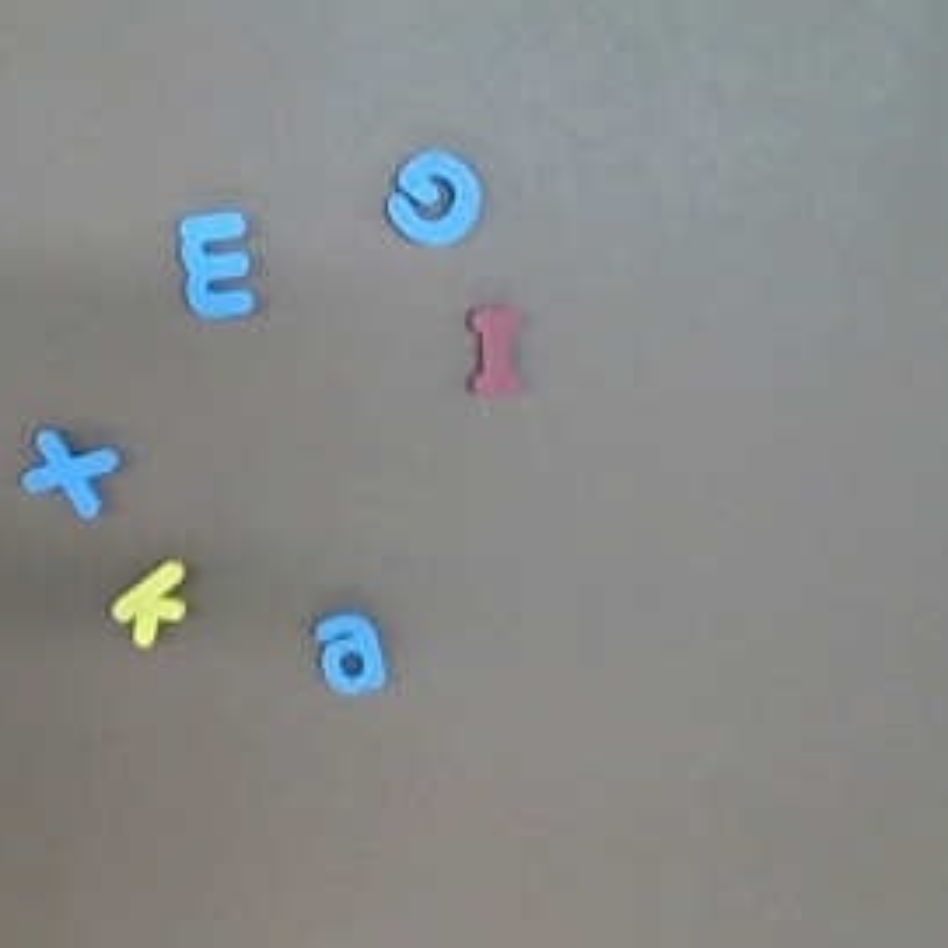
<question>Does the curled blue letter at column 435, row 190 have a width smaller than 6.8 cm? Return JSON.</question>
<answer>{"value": true}</answer>
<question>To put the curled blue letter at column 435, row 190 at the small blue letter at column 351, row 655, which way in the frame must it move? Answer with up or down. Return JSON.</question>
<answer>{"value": "down"}</answer>
